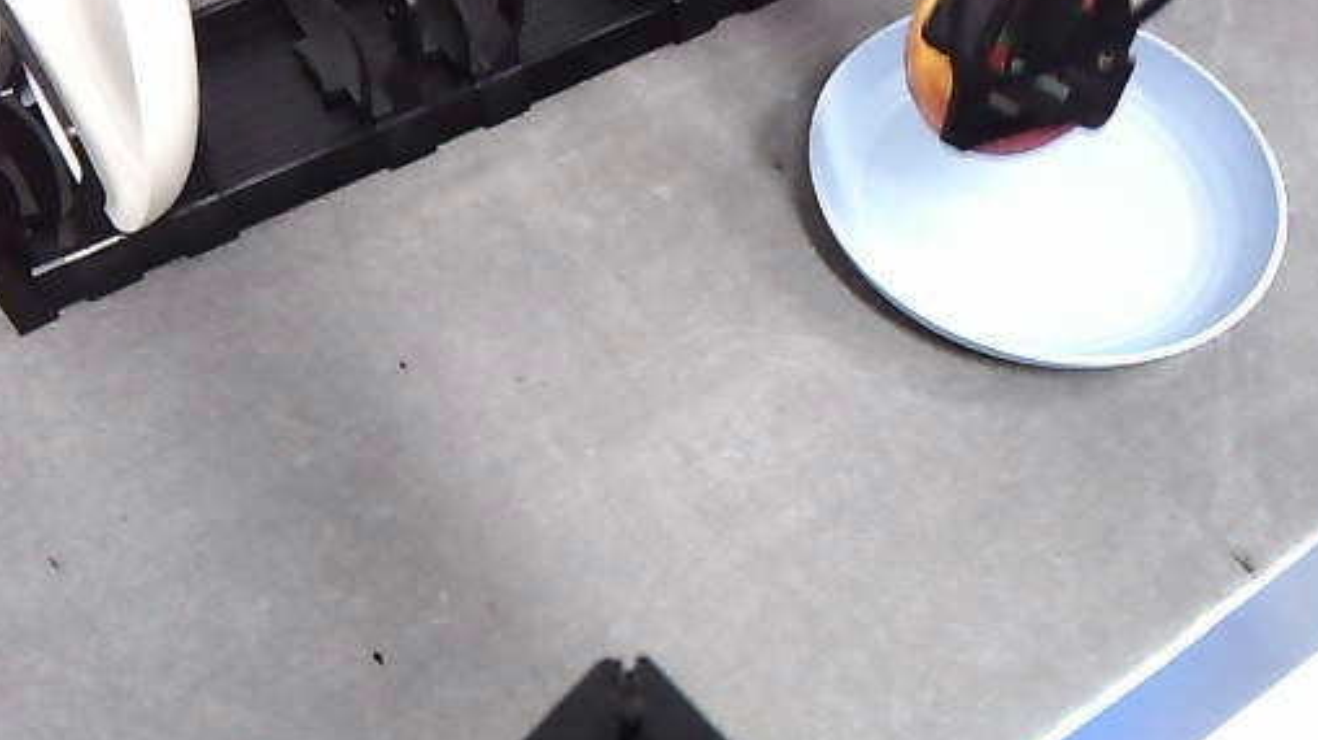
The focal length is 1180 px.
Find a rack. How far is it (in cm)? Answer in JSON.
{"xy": [377, 53], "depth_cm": 52.2}
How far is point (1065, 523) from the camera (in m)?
0.445
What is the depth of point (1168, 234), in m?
0.504
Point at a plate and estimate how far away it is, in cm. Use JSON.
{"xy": [1114, 247], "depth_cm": 50.1}
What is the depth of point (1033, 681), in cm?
41.7
